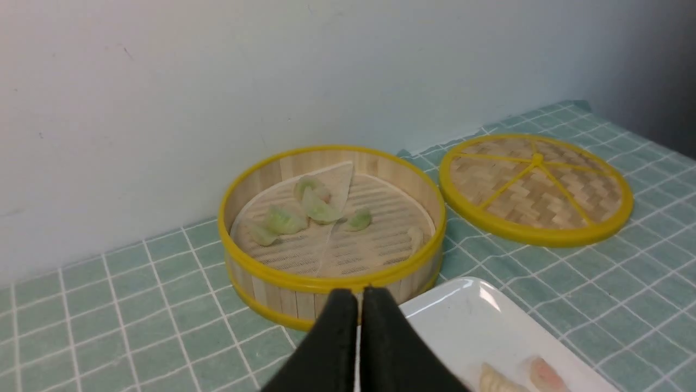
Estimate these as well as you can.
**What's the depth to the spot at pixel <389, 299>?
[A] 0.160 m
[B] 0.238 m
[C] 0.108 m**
[C] 0.108 m

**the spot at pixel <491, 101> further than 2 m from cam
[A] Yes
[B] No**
[B] No

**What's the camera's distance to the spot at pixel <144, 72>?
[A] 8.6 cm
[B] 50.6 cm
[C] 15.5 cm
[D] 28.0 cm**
[B] 50.6 cm

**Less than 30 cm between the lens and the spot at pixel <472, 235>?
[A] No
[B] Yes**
[A] No

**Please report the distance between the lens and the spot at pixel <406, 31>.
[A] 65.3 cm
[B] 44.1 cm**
[A] 65.3 cm

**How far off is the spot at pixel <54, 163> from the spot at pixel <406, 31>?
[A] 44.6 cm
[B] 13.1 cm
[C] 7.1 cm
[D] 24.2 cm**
[A] 44.6 cm

